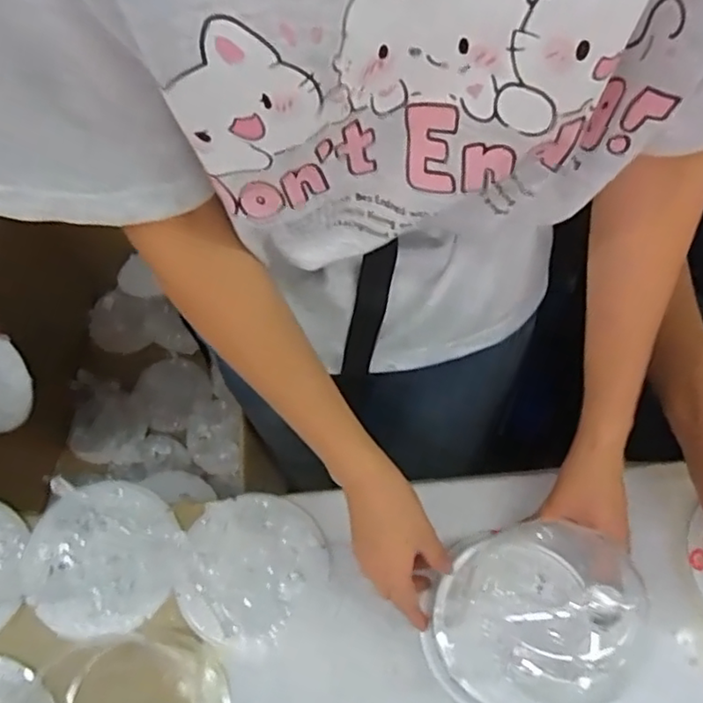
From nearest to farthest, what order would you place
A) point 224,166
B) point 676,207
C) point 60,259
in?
point 224,166
point 676,207
point 60,259

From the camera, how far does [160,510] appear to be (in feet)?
1.813

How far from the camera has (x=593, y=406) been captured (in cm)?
48.7

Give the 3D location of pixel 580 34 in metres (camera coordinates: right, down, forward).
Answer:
(0.088, -0.121, 0.241)

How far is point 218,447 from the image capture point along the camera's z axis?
1.010 metres

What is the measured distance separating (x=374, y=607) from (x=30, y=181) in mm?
411

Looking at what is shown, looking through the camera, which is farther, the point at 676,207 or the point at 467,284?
the point at 467,284

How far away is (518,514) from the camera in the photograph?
606 mm

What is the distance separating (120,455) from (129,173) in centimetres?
79.7

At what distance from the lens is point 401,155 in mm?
318

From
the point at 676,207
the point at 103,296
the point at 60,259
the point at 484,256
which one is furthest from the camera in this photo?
the point at 103,296

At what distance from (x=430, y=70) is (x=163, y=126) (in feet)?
0.407

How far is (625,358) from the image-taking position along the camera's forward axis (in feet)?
1.492

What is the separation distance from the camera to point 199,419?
1030 millimetres

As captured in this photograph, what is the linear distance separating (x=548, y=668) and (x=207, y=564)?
0.293 metres

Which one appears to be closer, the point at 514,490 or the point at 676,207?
the point at 676,207

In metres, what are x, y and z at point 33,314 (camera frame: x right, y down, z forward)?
(-0.472, -0.052, 0.938)

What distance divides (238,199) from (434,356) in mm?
269

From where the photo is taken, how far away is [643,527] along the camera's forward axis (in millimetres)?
568

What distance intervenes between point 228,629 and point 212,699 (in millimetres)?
57

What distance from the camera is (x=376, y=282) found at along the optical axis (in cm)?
44.6

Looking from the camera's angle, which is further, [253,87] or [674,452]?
[674,452]

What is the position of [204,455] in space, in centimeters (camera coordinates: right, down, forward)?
(-23.8, 17.3, 100.4)
